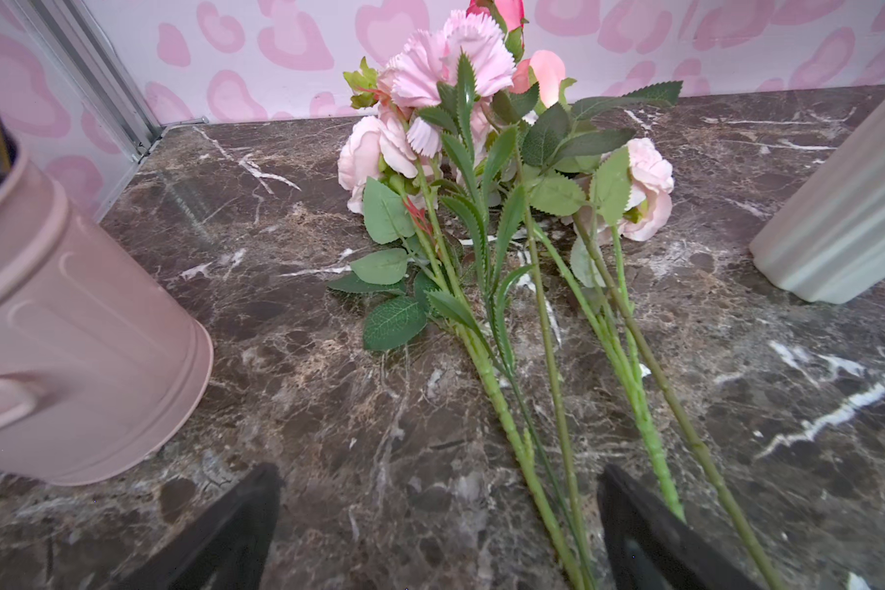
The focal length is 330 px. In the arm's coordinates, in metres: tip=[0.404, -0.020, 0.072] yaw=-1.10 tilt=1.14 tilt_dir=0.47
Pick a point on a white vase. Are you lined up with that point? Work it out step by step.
White vase: pixel (819, 236)
Where the gripper would land if lowered straight down: (438, 514)
Gap right in the picture: about 0.218 m
Gap up in the picture: about 0.119 m
Picture right, in the arm's axes = (cos(yaw), sin(yaw)) = (cos(-1.10), sin(-1.10)) = (0.454, -0.891)
Picture up, in the arm's axes = (-sin(yaw), cos(yaw)) = (0.891, 0.454)
Move = gap right * picture right + gap up * picture up = 0.218 * (0.454, -0.891) + 0.119 * (0.891, 0.454) = (0.205, -0.140) m
New position = tip + move = (0.404, -0.020) + (0.205, -0.140) = (0.609, -0.160) m
Length of the move = sqrt(0.205^2 + (-0.140)^2) = 0.248 m
Lined up (within 0.02 m)? 0.248 >= 0.02, so no
